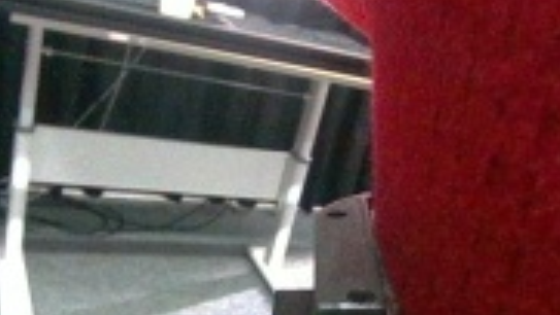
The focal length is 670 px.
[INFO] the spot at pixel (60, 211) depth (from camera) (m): 2.05
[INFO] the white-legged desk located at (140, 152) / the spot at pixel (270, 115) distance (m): 0.49
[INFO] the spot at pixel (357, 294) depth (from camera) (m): 0.08
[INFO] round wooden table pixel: no round wooden table in view
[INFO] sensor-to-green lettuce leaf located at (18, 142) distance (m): not in the image
